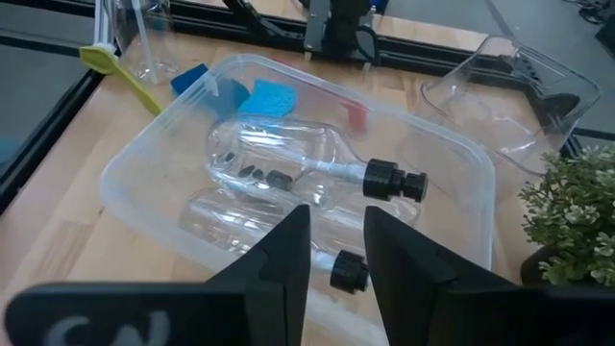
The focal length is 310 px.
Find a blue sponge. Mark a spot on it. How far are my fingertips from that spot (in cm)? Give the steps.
Where the fingertips would meet: at (336, 224), depth ≈ 10.9 cm
Blue sponge: at (272, 101), depth ≈ 46.0 cm
Forward = object depth - fingertip depth = 46.0 - 10.9 = 35.1 cm
Right of the fingertips ≈ -6.1 cm
Down from the fingertips ≈ -12.2 cm
Straight-line distance = √(forward² + right² + down²) = √(35.1² + (-6.1)² + (-12.2)²) = 37.7 cm
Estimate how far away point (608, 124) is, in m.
1.989
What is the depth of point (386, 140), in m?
0.459
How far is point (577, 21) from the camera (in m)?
2.827
